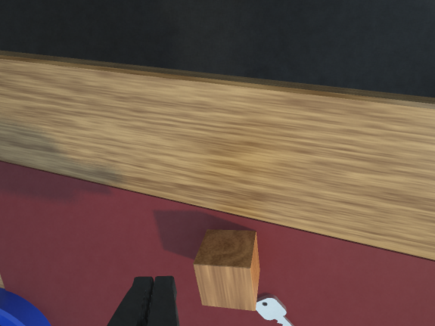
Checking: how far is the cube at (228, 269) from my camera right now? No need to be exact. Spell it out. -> Fourteen centimetres.
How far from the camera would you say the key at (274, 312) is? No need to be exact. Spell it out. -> Nineteen centimetres.
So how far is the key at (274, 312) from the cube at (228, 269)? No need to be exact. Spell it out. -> Eight centimetres.
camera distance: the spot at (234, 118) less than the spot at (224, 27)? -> Yes.
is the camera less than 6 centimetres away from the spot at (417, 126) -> No.
